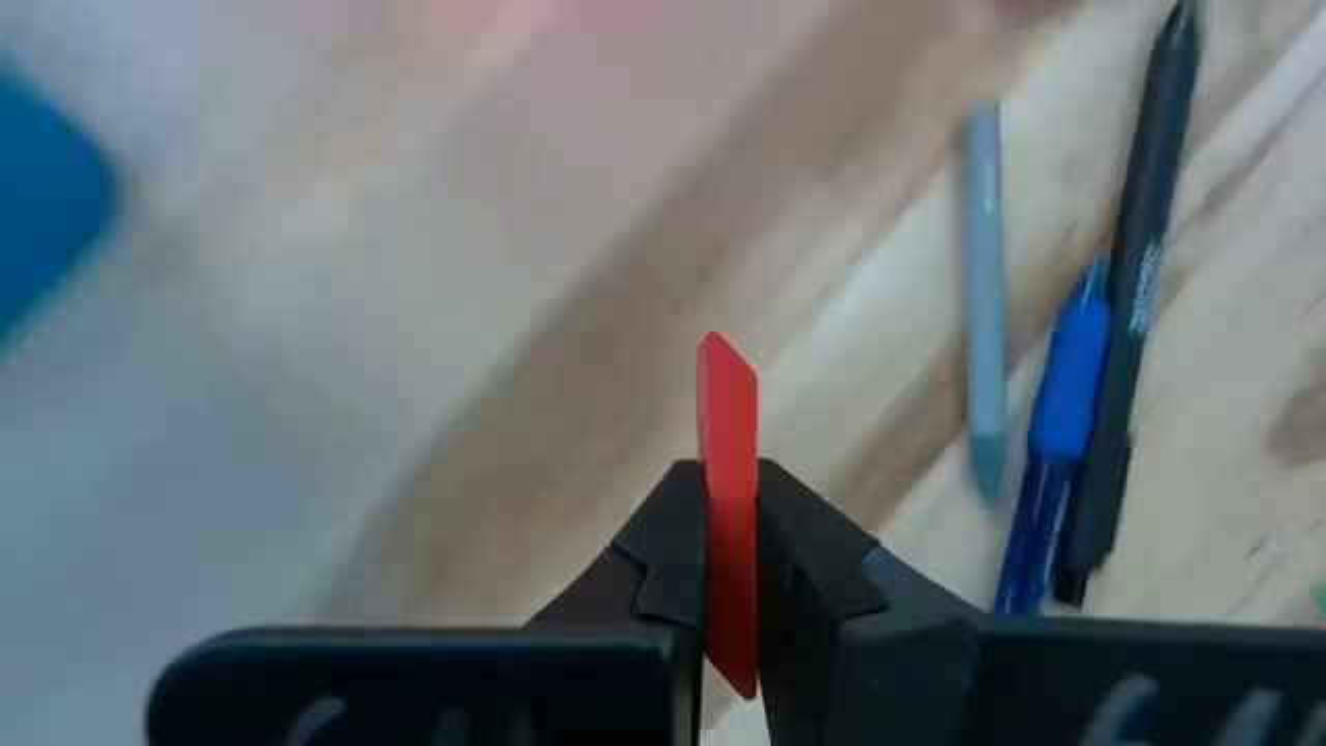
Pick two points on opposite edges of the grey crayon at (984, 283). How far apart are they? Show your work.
True size ≈ 9.0 cm
Opposite edges: (982, 108), (987, 498)
Apparent size = √((987 − 982)² + (498 − 108)²) = 390 px
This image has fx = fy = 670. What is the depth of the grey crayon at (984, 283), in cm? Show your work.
Distance = focal length × true size ÷ apparent size = 670 × 9.0 ÷ 390 = 15.5 cm
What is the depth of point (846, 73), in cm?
15.4
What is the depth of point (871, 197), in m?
0.154
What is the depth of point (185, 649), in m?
0.140
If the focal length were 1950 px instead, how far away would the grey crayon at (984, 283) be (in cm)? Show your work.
Distance = focal length × true size ÷ apparent size = 1950 × 9.0 ÷ 390 = 45.0 cm
